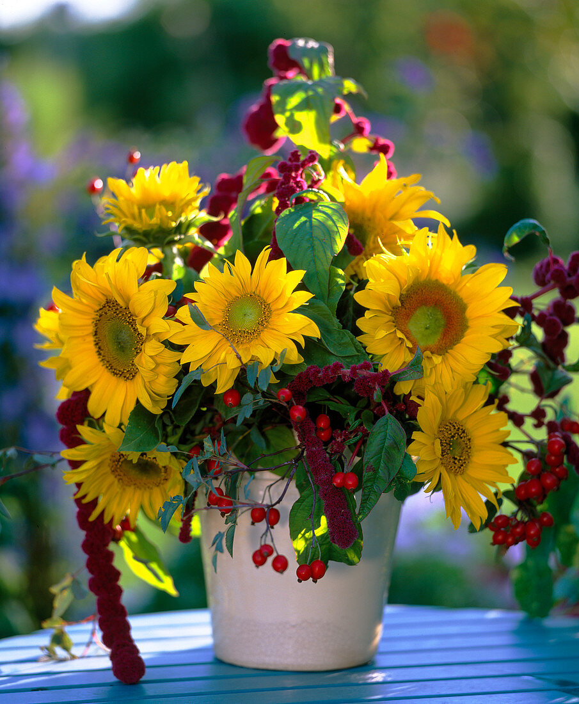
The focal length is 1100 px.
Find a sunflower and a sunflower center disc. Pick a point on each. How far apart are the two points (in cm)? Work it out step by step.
Sunflower: pixel (116, 336), depth ≈ 90.3 cm
Sunflower center disc: pixel (117, 339), depth ≈ 90.3 cm
Gap across the image ≈ 0.3 cm
Depth gap = 90.3 − 90.3 = 0.0 cm
Straight-line distance = √(gap across the image² + depth gap²) = √(0.3² + 0.0²) = 0.3 cm
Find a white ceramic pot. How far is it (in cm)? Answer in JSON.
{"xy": [292, 605], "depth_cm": 94.9}
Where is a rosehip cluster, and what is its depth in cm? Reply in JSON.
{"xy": [519, 529], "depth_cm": 94.2}
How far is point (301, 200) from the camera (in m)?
0.914
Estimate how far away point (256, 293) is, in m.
0.873
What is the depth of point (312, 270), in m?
0.874
